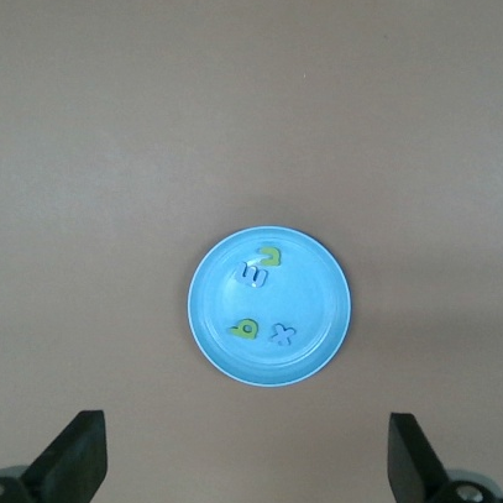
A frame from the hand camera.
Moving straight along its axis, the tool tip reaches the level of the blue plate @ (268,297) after 0.445 m.
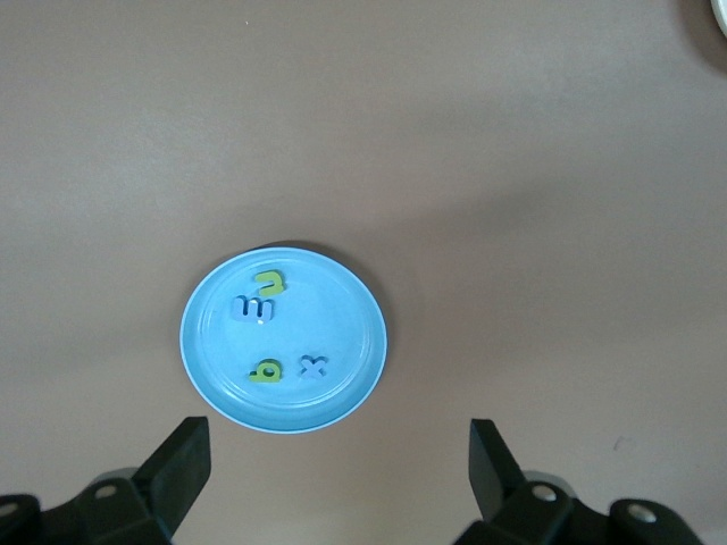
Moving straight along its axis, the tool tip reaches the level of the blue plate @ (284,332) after 0.284 m.
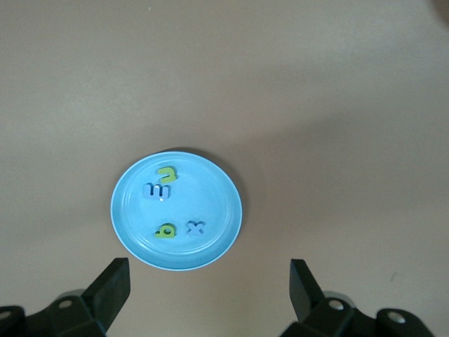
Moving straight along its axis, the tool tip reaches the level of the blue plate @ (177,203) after 0.271 m.
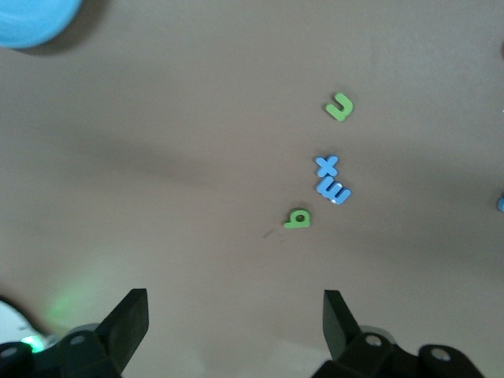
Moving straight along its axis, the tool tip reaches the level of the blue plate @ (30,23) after 0.173 m.
